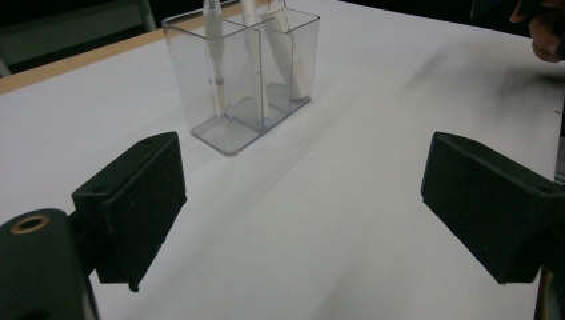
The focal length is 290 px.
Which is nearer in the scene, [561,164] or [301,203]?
[301,203]

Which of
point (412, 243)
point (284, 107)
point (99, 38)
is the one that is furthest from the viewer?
point (99, 38)

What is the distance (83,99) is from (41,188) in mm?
145

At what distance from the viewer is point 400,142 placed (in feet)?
0.883

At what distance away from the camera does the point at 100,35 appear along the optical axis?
154.0cm

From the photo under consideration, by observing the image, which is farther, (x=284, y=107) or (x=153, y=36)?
(x=153, y=36)

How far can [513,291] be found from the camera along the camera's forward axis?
0.545 feet

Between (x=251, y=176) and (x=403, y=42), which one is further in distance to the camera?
(x=403, y=42)

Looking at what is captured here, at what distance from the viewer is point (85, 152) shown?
25.6cm

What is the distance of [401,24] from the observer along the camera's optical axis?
1.718ft

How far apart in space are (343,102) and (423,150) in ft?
0.336

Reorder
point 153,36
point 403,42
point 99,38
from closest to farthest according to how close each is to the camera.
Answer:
point 403,42
point 153,36
point 99,38

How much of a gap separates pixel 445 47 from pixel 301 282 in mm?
435

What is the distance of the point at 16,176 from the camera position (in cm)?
23.3

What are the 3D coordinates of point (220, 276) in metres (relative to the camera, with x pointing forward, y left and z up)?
(0.171, 0.036, -0.070)

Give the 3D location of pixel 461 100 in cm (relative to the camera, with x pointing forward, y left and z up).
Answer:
(32.5, -20.5, 6.7)

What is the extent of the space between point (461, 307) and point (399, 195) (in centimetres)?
8.3

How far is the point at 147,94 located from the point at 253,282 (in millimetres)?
265

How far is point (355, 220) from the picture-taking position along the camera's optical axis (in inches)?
7.94

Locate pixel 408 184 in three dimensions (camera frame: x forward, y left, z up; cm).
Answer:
(22.8, -10.1, -2.0)

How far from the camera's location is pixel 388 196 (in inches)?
8.62

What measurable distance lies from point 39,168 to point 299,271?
23.2cm

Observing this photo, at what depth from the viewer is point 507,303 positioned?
0.161m
